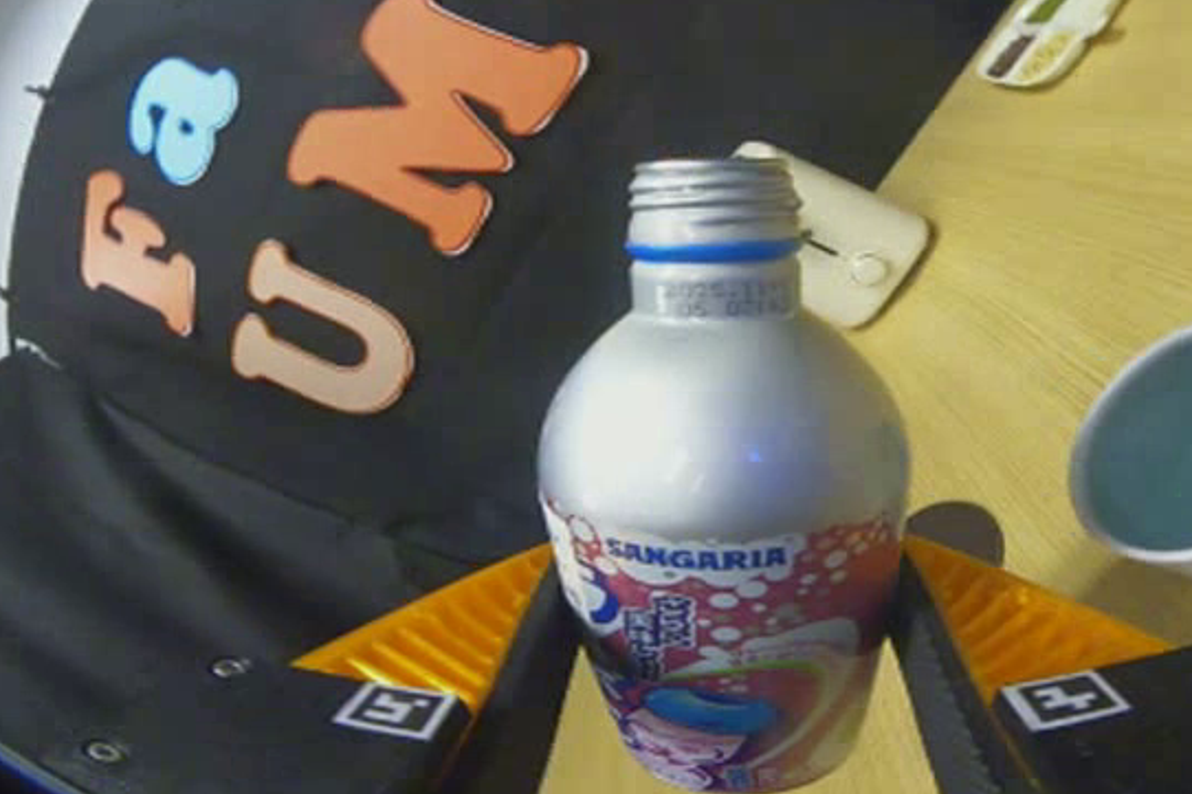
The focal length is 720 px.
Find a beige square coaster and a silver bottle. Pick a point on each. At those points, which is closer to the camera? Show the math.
Beige square coaster: pixel (861, 247), depth ≈ 45.3 cm
Silver bottle: pixel (722, 445), depth ≈ 9.7 cm
Depths: 9.7 < 45.3
Closer to the camera: silver bottle
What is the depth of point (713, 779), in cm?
11.0
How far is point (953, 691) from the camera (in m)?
0.080
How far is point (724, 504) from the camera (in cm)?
9.5
